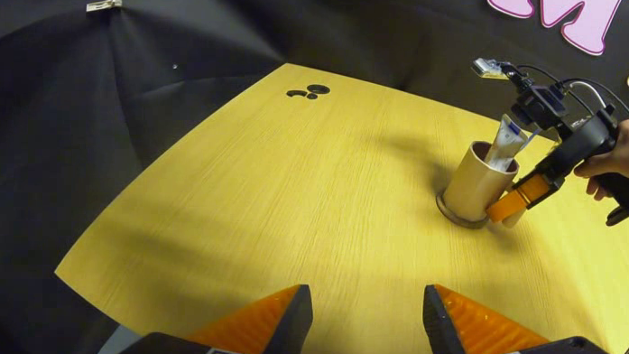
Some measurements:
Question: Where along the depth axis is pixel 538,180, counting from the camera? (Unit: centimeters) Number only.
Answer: 24.2

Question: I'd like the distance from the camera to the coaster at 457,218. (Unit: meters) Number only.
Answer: 0.340

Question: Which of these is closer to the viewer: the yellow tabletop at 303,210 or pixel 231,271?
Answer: pixel 231,271

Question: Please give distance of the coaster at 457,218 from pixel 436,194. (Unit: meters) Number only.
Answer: 0.058

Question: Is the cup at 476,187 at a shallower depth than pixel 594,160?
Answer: no

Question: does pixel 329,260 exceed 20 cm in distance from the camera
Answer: yes

